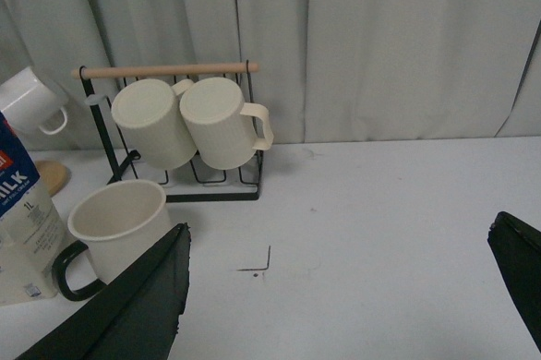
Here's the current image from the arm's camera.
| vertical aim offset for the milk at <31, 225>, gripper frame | down 18.3 centimetres |
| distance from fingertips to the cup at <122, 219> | 38.9 centimetres |
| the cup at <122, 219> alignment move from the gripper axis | left 20.9 centimetres, down 21.8 centimetres |
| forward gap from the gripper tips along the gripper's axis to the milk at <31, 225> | 19.5 centimetres |
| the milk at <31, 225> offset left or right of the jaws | left 27.1 centimetres |
